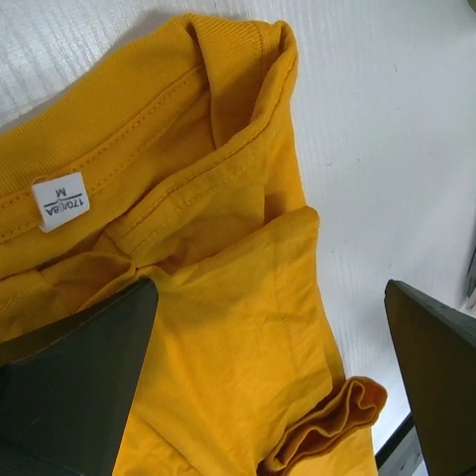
Judging by the image, how wide do you think the white size label is? Give it in centimetres. Use a full sentence.
Answer:
The white size label is roughly 1.4 cm across.
How far away does the white size label sit from the point where this was shot? Give it in centimetres. Use a full sentence.
Answer:
The white size label lies at roughly 11.5 cm from the camera.
